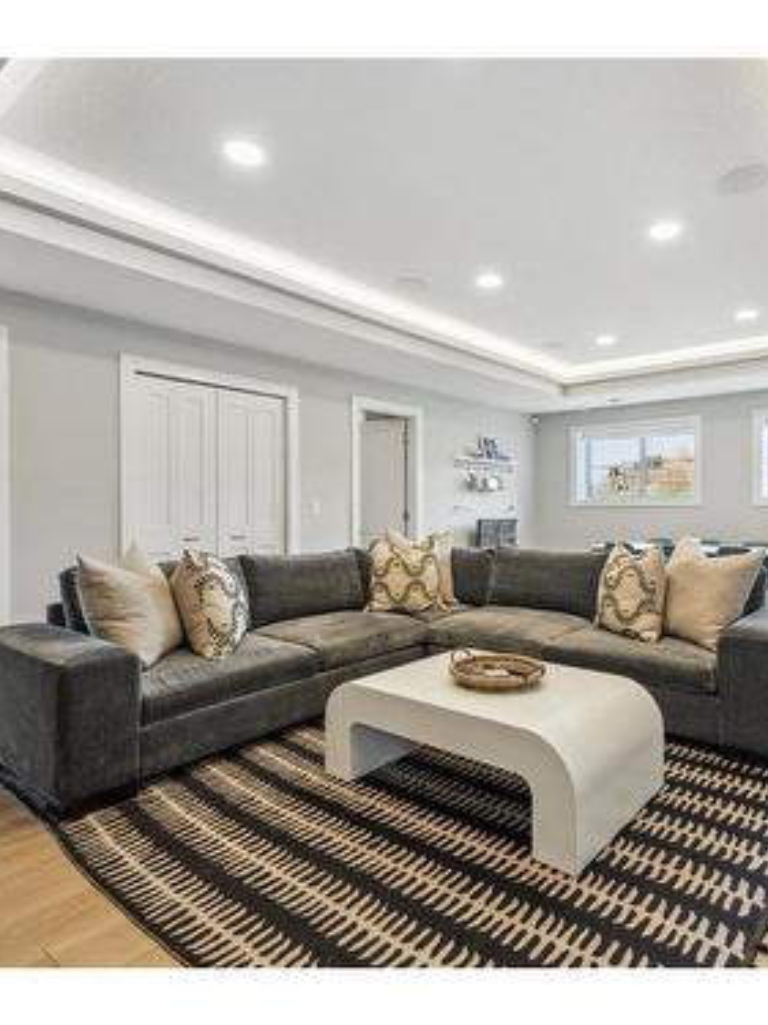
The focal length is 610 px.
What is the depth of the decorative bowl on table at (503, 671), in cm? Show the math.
Opposite edges: (448, 667), (544, 677)
True size: about 36.0 cm
Size in the image = sqrt((544 - 448)^2 + (677 - 667)^2) = 97 px
Depth = focal length * true size / size in the image = 610 * 36.0 / 97 = 226.4 cm
